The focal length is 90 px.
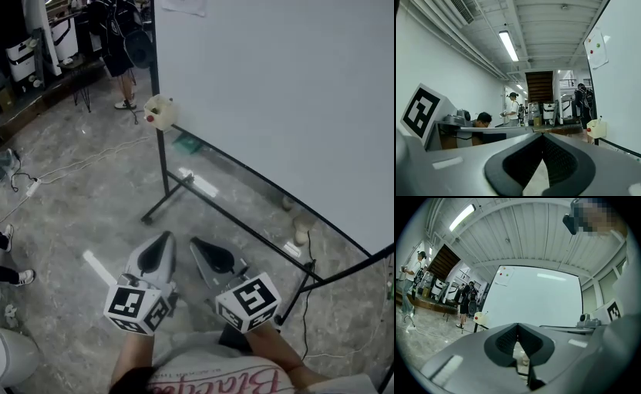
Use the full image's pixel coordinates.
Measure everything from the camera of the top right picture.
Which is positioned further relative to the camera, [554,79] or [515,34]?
[554,79]

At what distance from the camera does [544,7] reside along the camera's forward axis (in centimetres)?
110.7

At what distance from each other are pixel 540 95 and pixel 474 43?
3349 mm

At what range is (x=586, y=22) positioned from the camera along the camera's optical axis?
3.776 feet

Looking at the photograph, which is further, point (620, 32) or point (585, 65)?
point (585, 65)

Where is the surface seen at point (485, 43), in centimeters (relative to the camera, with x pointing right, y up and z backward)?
(-92.5, 135.3, -217.3)

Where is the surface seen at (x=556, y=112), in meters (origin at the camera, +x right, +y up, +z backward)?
(1.422, -0.596, -3.221)

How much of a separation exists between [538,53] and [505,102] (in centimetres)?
272.2

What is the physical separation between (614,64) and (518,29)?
1.777 metres

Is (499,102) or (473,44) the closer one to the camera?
(473,44)

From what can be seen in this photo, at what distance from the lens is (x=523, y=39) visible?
186.5 centimetres

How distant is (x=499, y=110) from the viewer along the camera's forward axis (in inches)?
156.37

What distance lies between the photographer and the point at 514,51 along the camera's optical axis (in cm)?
204.2

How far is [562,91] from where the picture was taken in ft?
10.799

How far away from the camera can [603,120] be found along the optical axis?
44.2 centimetres

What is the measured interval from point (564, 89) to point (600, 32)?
317.8 cm

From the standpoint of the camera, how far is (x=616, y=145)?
11.77 inches
